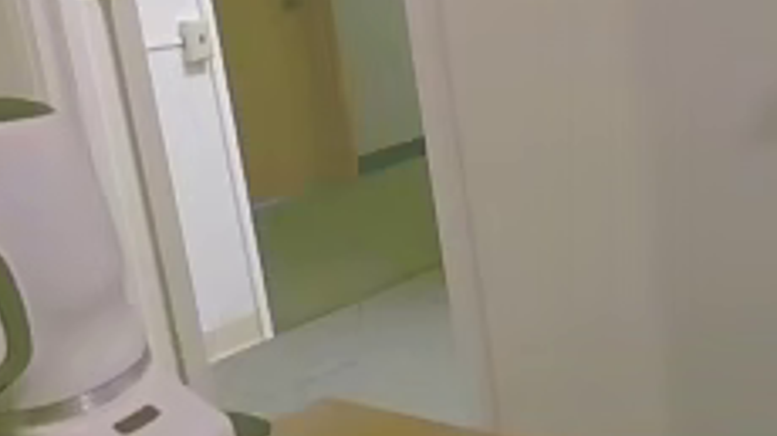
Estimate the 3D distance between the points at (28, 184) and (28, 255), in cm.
3.0
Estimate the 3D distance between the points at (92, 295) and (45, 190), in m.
0.05
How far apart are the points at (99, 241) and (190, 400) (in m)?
0.09
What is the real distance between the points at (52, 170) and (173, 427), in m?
0.13
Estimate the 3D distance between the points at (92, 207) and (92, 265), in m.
0.03
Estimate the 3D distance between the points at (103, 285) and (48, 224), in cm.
3.9
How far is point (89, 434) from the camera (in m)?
0.60
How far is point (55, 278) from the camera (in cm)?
58.1
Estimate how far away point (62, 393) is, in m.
0.60
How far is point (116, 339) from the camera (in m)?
0.61
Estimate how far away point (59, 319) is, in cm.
58.7
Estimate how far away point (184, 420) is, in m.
0.61
